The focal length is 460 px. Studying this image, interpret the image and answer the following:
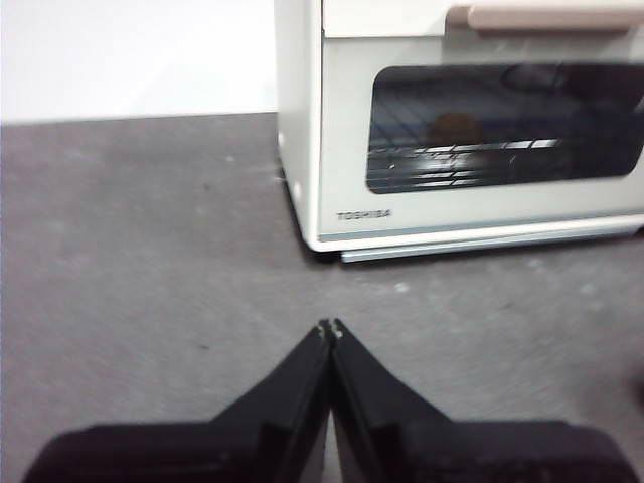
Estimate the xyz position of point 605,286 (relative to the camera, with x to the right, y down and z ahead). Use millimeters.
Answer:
(215, 35, 359)

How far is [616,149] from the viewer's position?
1.146ft

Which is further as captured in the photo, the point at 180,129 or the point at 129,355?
the point at 180,129

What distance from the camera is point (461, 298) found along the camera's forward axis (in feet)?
1.115

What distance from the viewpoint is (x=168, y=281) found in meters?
0.347

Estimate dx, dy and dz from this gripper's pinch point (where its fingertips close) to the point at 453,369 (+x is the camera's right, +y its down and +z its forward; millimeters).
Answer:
(75, 49, 158)

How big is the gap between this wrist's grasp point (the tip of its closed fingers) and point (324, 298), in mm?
212

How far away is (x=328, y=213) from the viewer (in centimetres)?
33.0

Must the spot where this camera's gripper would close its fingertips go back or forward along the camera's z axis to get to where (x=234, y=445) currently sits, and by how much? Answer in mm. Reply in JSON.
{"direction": "back", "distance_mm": 69}

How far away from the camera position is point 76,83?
0.631 meters

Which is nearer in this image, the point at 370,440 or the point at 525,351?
the point at 370,440

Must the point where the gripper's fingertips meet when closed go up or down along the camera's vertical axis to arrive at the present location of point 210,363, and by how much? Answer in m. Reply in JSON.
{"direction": "down", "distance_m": 0.045}

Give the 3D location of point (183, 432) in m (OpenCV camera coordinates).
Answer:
(-0.018, 0.023, 0.056)

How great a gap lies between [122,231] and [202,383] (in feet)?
0.649

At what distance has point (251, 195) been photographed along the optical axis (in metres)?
0.472

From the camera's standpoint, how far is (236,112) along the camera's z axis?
2.307 ft

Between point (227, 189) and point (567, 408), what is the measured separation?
1.182ft

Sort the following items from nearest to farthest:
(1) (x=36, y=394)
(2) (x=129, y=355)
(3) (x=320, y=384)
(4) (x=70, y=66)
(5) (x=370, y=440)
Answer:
(5) (x=370, y=440) → (3) (x=320, y=384) → (1) (x=36, y=394) → (2) (x=129, y=355) → (4) (x=70, y=66)

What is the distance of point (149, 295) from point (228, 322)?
0.068 m

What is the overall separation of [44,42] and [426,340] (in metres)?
0.618

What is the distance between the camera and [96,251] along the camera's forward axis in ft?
1.241

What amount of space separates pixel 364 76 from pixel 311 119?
4.1 centimetres

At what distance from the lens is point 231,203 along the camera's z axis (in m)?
0.455

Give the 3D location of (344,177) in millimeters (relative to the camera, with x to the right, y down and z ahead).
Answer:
(10, -45, 316)

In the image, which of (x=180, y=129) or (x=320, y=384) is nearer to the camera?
(x=320, y=384)

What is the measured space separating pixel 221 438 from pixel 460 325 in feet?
0.924

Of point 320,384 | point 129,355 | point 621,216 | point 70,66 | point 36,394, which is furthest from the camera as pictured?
point 70,66
